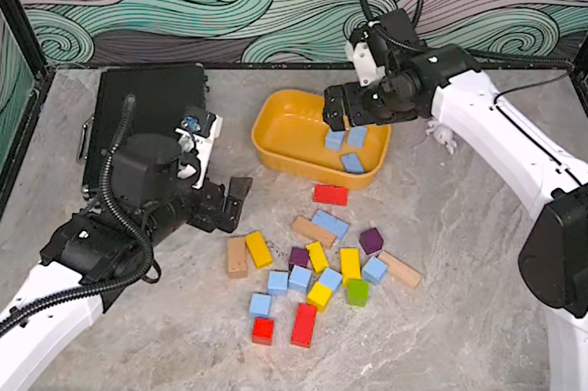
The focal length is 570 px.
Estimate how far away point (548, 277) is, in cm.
55.3
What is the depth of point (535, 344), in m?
0.859
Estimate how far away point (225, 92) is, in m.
1.191
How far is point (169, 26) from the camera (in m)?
1.224
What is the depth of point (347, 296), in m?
0.910
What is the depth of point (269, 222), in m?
0.997
